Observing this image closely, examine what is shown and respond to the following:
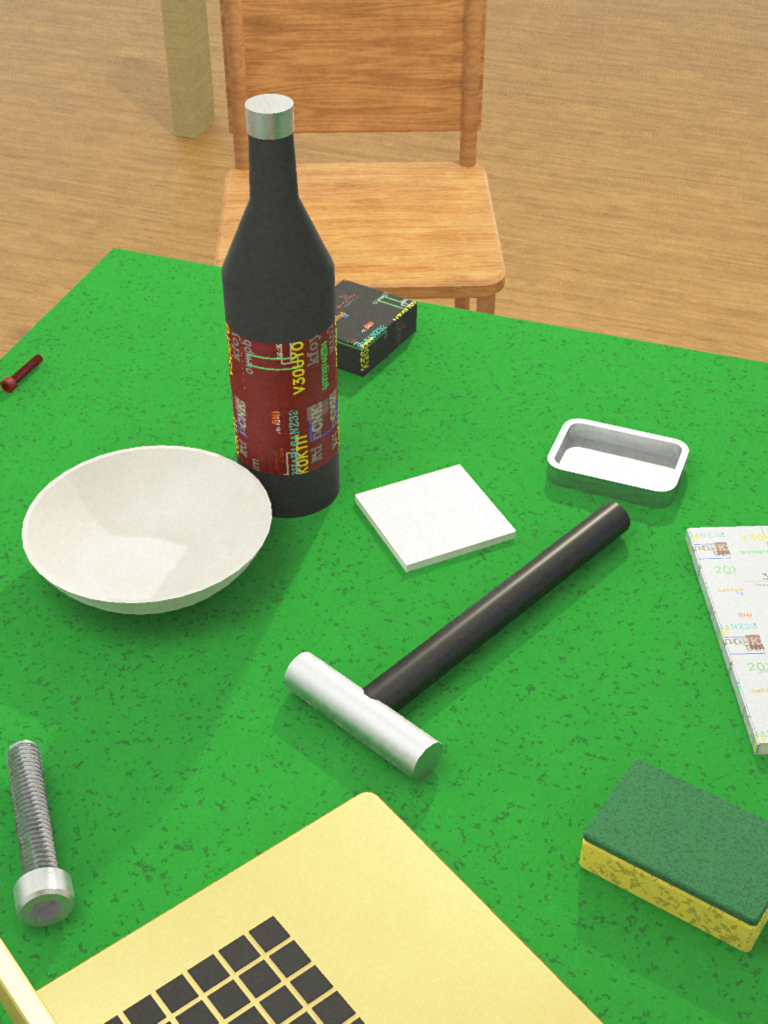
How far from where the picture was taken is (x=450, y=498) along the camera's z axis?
3.427 ft

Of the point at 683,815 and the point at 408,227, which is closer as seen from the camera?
the point at 683,815

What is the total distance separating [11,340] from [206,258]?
0.489m

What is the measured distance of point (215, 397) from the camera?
1158mm

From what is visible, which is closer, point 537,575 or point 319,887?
point 319,887

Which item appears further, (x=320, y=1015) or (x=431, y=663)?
(x=431, y=663)

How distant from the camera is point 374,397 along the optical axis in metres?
1.158

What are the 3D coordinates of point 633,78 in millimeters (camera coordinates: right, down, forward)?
(681, -1184, 3866)

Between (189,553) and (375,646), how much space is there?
159 mm

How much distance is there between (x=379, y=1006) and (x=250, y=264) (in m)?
0.465

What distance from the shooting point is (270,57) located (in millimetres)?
2278

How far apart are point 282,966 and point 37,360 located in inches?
24.72

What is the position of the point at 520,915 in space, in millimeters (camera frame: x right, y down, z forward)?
(74, 220, 772)

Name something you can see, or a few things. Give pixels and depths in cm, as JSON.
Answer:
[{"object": "hammer", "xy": [444, 651], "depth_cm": 89.7}, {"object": "bowl", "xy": [147, 528], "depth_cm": 102.1}]

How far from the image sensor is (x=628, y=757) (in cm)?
85.9

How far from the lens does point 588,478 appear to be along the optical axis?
1052 mm

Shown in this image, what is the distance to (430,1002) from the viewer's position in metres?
0.717

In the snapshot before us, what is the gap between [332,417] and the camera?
1.007 metres
